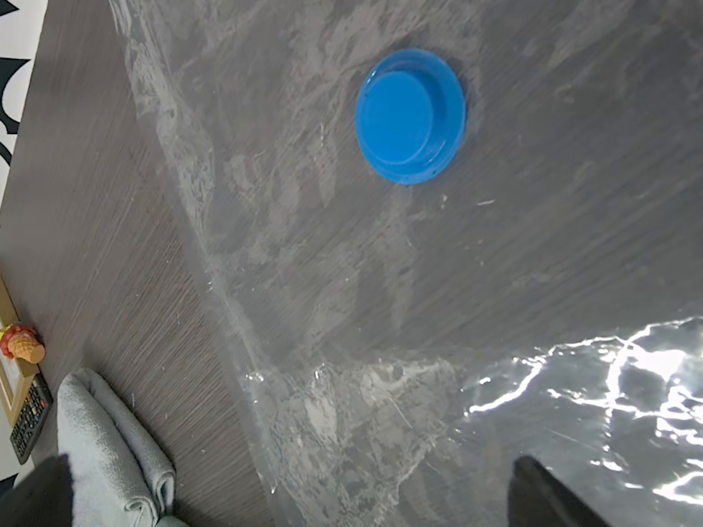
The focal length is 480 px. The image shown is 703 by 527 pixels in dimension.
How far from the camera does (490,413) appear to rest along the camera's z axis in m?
0.225

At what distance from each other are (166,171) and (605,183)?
289mm

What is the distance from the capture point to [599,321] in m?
0.188

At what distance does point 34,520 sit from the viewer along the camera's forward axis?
0.264 ft

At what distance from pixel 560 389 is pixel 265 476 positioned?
223 millimetres

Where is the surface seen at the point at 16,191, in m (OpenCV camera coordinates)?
(-0.447, -0.089, 0.588)

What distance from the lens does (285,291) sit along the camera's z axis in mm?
291

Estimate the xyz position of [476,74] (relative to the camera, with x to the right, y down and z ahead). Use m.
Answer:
(0.049, -0.071, 0.192)

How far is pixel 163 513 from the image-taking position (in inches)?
17.41

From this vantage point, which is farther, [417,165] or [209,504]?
[209,504]

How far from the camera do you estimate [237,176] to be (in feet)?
0.976

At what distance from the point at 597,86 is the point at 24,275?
0.706 metres

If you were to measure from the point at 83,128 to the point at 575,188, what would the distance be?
42.5 cm

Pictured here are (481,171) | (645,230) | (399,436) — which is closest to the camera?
(645,230)

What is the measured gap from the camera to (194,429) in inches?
15.79

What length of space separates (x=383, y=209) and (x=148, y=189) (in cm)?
23.1

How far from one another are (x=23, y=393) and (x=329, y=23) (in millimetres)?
678

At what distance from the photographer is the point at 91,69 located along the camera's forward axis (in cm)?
39.3

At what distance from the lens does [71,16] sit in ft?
1.295

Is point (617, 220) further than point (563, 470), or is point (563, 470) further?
point (563, 470)

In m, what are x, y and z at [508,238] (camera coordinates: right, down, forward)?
(0.061, -0.010, 0.200)

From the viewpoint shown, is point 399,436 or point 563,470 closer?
point 563,470

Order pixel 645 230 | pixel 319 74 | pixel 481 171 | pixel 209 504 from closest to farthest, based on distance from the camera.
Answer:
pixel 645 230, pixel 481 171, pixel 319 74, pixel 209 504
